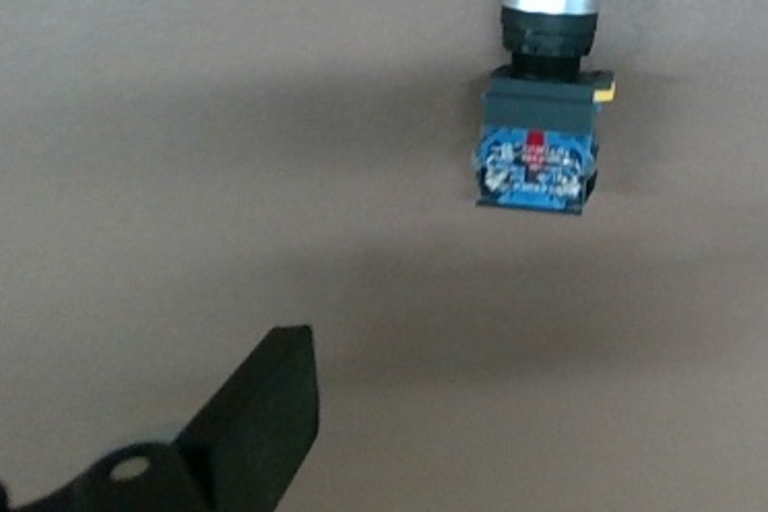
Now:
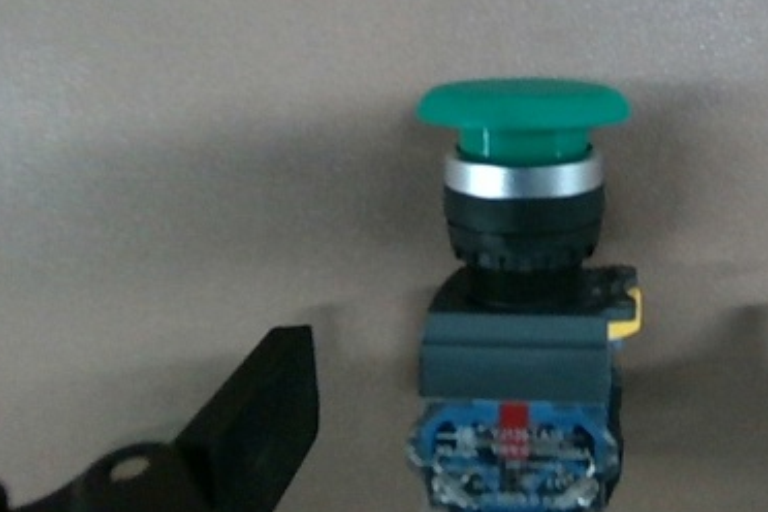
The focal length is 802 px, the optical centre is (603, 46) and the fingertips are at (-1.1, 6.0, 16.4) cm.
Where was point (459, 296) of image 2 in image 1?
[506, 72]
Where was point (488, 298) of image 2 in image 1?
[525, 73]
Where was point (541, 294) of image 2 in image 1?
[556, 74]
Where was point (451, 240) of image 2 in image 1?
[503, 40]
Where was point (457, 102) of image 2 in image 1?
out of view
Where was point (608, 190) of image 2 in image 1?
[599, 21]
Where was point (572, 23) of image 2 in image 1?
out of view
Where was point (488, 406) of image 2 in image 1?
[521, 133]
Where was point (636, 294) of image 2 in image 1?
[613, 80]
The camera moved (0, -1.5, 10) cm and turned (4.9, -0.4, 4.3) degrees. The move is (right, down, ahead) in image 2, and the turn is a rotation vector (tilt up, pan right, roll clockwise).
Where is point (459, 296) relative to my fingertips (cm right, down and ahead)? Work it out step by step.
In image 1: (506, 72)
Lens distortion: small
Without the rotation = (506, 72) rotated by (-4.9, 0.4, -4.3) degrees = (516, 148)
Shift in y = 148 - 296 = -148 px
Pixels from centre = 148 - 46 = 102 px
Depth = (focal length * move down - pixels from centre * move ahead) / shift = (802 * (-1.5) - 102 * 10) / (-148) = (-1203 - 1020) / (-148) = -2223 / (-148) = 15.0 cm
Right of the camera = (x - centre x) * depth / focal length = (459 - 603) * 15.0 / 802 = -2.7 cm
Down from the camera = (y - centre y) * depth / focal length = (296 - 46) * 15.0 / 802 = 4.7 cm
Offset = (right, down, depth) - fingertips = (-2.7, 4.7, 15.0) - (-1.1, 6.0, 16.4) = (-1.6, -1.3, -1.4) cm
Between the fingers? maybe
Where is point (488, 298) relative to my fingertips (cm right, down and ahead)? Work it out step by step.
In image 1: (525, 73)
Lens distortion: small
Without the rotation = (525, 73) rotated by (-4.9, 0.4, -4.3) degrees = (535, 148)
Shift in y = 148 - 298 = -150 px
Pixels from centre = 148 - 46 = 102 px
Depth = (focal length * move down - pixels from centre * move ahead) / shift = (802 * (-1.5) - 102 * 10) / (-150) = (-1203 - 1020) / (-150) = -2223 / (-150) = 14.8 cm
Right of the camera = (x - centre x) * depth / focal length = (488 - 603) * 14.8 / 802 = -2.1 cm
Down from the camera = (y - centre y) * depth / focal length = (298 - 46) * 14.8 / 802 = 4.7 cm
Offset = (right, down, depth) - fingertips = (-2.1, 4.7, 14.8) - (-1.1, 6.0, 16.4) = (-1.0, -1.3, -1.6) cm
Between the fingers? maybe
